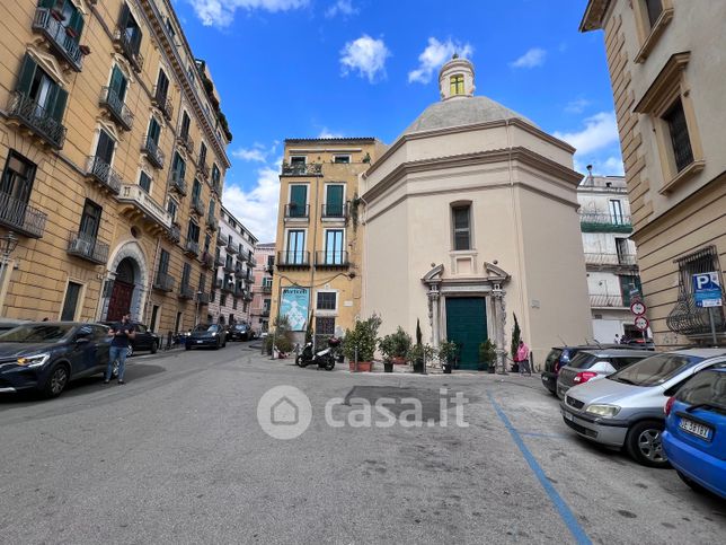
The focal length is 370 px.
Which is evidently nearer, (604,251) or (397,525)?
(397,525)

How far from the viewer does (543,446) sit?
17.4 ft

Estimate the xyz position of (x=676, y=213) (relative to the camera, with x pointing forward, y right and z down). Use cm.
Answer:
(895, 763, -142)

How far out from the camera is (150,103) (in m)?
21.1

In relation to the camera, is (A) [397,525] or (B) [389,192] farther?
(B) [389,192]

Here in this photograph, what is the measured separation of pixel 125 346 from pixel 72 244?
30.5 feet

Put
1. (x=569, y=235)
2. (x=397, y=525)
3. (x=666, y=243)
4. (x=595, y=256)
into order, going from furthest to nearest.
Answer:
(x=595, y=256) → (x=569, y=235) → (x=666, y=243) → (x=397, y=525)

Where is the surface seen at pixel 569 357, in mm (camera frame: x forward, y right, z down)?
(9234, 5190, 2121)

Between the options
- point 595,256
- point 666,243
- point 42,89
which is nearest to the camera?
point 666,243

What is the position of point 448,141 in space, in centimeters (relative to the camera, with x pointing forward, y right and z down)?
(1809, 418, -643)

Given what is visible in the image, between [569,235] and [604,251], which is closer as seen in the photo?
[569,235]

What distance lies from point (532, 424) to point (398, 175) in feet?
47.3

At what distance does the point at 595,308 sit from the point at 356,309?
732 inches

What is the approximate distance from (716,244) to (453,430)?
6.94 meters

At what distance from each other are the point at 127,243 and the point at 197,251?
8801 mm

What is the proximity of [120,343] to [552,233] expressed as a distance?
681 inches

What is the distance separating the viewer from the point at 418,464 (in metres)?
4.30

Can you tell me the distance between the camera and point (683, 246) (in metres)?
8.72

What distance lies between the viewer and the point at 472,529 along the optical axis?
9.50 feet

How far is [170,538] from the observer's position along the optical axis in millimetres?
2596

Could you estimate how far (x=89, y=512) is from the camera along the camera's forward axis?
2.91 m

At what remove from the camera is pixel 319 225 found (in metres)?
25.5

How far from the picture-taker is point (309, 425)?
5773mm
